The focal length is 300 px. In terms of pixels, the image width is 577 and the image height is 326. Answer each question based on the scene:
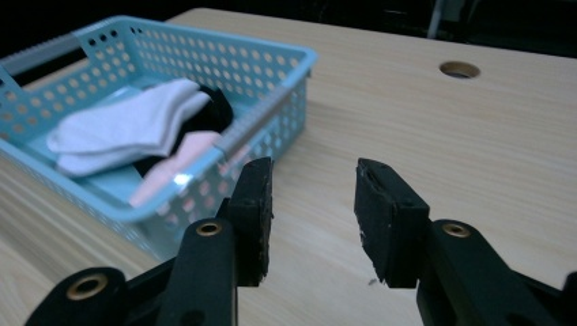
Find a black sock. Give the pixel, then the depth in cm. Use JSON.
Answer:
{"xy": [218, 113], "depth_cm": 30.6}

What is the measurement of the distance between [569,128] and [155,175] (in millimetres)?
401

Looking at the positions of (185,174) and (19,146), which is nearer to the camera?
(185,174)

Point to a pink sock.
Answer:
[180,163]

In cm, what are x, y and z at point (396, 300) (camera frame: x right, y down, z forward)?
(7.0, 8.9, 18.9)

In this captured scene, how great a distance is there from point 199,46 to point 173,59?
2.20 inches

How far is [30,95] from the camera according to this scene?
319mm

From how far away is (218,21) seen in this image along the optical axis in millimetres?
575

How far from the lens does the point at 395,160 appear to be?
27.7 cm

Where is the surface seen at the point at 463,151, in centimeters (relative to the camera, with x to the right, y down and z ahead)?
(16.7, -1.1, 28.0)

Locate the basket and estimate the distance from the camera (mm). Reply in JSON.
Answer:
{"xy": [279, 61], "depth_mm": 288}

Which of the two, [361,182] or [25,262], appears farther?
[25,262]

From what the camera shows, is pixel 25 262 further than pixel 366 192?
Yes

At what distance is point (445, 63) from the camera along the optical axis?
15.91 inches

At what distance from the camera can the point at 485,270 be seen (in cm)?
5.5

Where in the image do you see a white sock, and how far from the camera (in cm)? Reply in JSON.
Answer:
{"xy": [128, 128], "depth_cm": 28.6}

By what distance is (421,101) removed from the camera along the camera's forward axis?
34.2 cm

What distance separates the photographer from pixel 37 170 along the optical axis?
0.178 metres

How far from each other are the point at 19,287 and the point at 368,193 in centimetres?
26.3

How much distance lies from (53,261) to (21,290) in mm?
24

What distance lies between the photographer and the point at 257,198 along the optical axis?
7.4 centimetres
